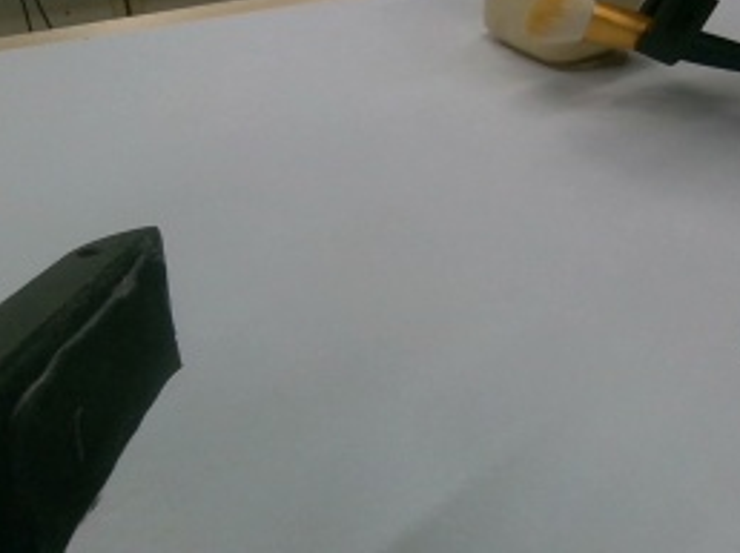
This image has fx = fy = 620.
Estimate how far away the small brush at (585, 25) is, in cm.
34.7
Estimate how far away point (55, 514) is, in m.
0.067
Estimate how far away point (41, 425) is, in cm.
6.4
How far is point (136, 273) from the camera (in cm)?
8.4
